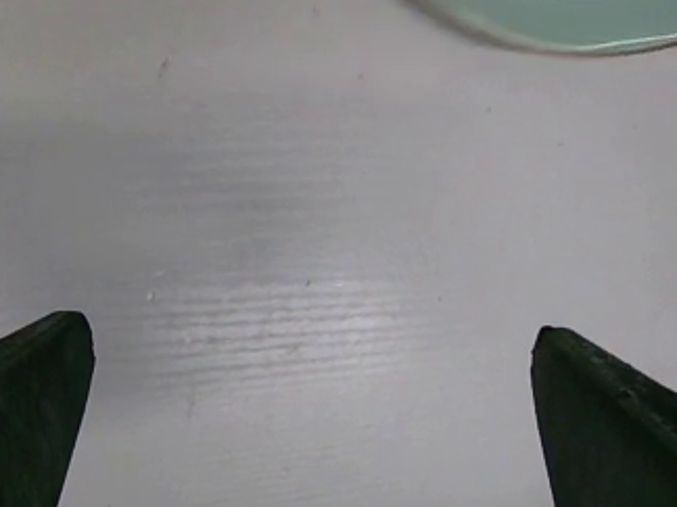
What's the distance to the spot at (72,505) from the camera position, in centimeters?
Approx. 25.8 cm
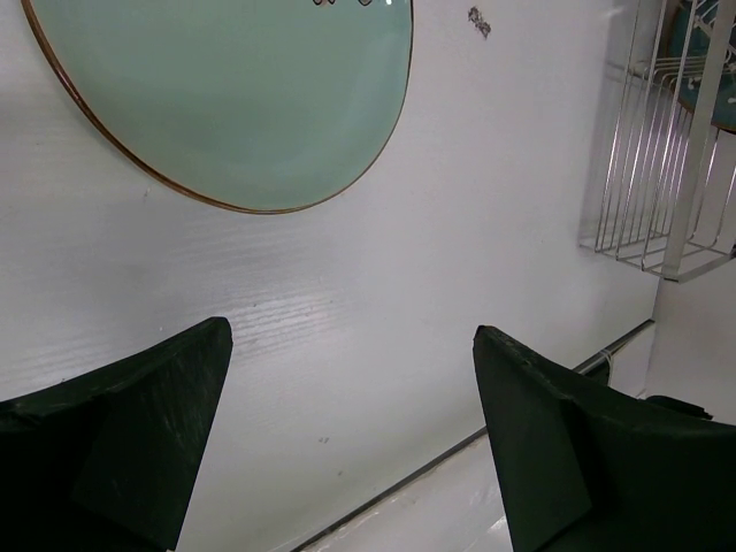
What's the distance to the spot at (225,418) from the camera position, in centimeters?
Approx. 27.5 cm
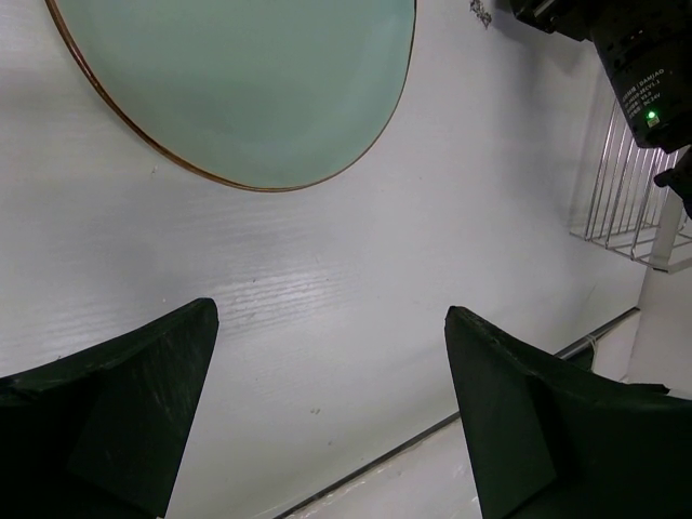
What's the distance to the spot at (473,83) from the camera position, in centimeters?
Approx. 34.4 cm
